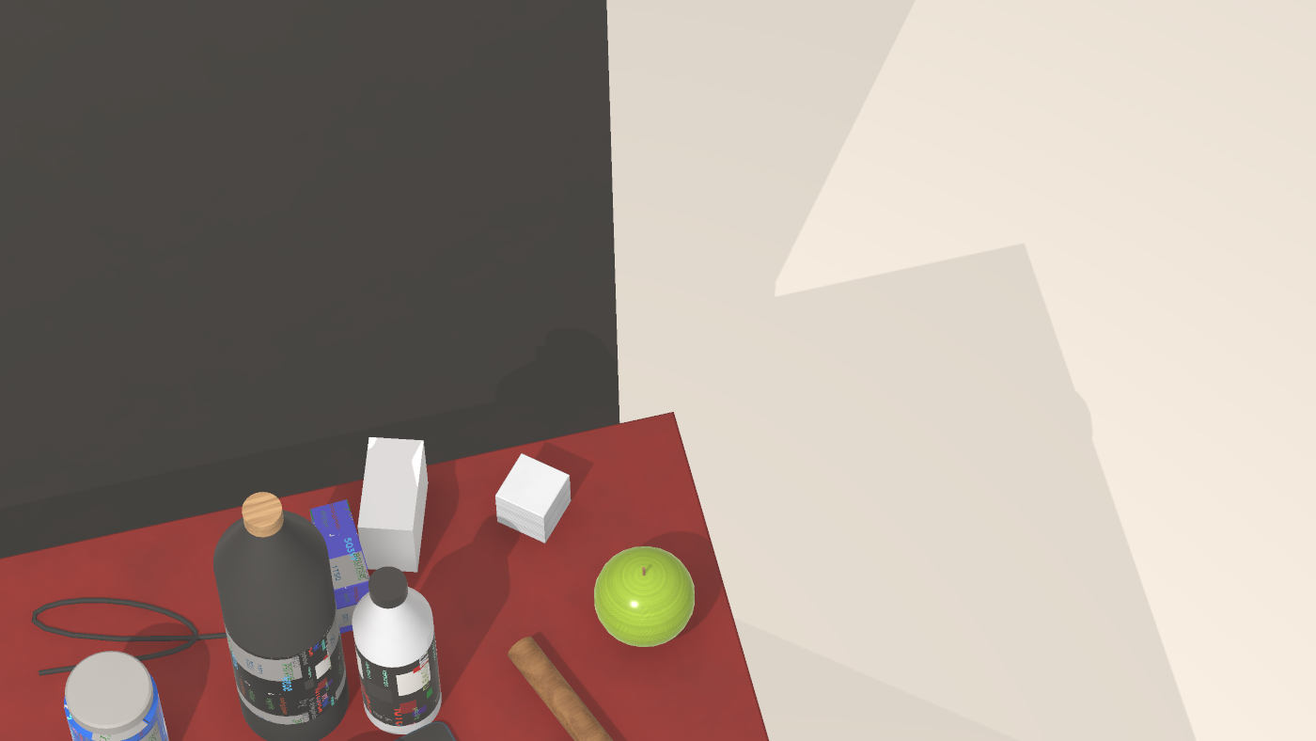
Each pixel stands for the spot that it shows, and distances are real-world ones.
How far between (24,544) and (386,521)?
2.279 feet

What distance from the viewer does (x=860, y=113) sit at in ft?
15.74

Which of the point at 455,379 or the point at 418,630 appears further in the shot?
the point at 455,379

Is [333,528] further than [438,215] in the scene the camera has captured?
No

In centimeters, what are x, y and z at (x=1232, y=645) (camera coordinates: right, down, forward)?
(58.3, 27.9, 445.7)

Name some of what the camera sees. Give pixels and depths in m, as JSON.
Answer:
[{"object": "bottle", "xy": [397, 654], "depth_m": 3.415}]

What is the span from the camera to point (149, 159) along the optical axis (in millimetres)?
3657

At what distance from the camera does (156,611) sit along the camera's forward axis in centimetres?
359.0

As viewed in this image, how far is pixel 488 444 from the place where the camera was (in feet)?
13.74

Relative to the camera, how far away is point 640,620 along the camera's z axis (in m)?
3.52

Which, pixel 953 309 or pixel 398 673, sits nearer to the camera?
pixel 398 673

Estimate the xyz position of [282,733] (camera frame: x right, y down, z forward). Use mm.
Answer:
(-300, 289, 3509)

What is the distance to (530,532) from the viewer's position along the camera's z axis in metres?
3.62

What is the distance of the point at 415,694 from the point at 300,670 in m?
0.11

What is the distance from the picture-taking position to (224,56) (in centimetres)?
356.2

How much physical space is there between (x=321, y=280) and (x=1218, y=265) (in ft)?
3.97

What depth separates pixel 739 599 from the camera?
176.71 inches

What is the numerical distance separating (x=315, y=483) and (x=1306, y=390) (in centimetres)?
110.0
